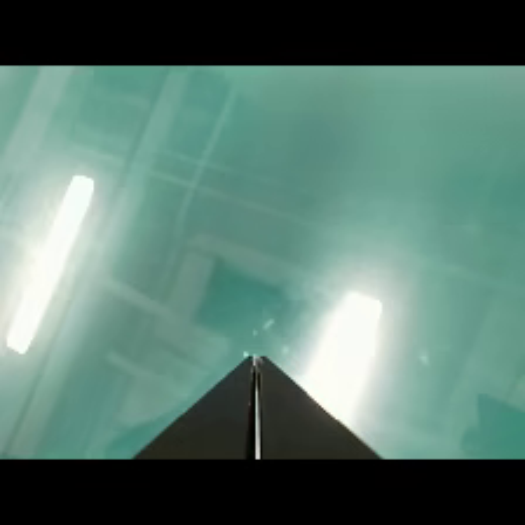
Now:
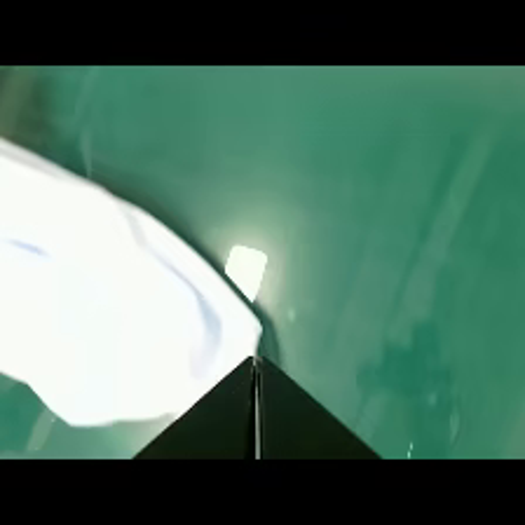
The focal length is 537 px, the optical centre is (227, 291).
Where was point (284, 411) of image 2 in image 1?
on the gripper
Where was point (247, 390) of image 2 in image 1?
on the gripper
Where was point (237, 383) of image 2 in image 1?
on the gripper
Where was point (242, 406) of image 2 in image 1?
on the gripper
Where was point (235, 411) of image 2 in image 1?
on the gripper
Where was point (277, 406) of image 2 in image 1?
on the gripper
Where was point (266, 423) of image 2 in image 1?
on the gripper
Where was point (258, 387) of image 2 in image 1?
on the gripper
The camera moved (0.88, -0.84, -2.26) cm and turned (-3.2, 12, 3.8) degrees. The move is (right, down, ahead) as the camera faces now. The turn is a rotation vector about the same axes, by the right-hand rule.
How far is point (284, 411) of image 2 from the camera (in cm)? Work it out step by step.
Match in image 1: it moves with the camera, so can't triangulate
Depth by eye: about 12.5 cm
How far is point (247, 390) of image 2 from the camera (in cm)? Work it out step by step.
Match in image 1: it moves with the camera, so can't triangulate
Depth by eye: about 14.1 cm
